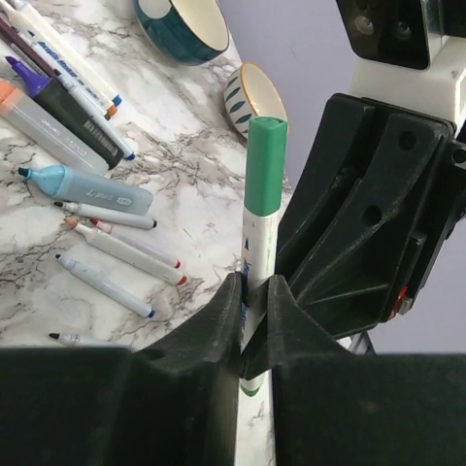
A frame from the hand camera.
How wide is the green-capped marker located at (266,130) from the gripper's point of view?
Around 1.2 centimeters
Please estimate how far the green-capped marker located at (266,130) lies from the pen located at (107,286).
Around 21.1 centimeters
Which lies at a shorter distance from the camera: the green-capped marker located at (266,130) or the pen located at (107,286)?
The green-capped marker
